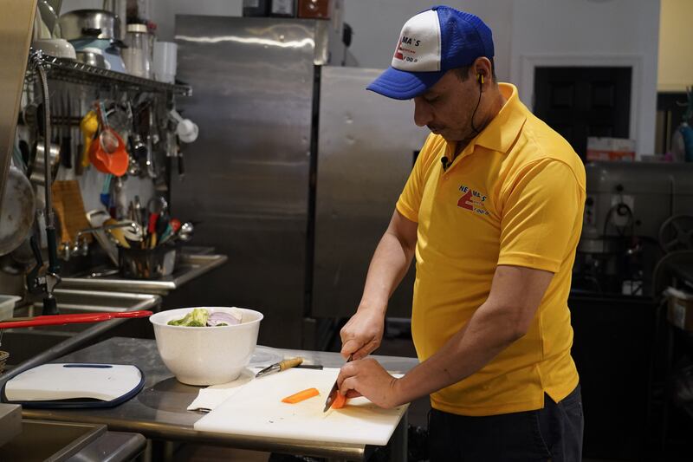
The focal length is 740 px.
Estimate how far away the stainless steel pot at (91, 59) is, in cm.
239.1
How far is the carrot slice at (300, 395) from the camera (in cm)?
134.2
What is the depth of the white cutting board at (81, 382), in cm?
136.9
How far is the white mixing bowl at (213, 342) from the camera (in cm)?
139.1
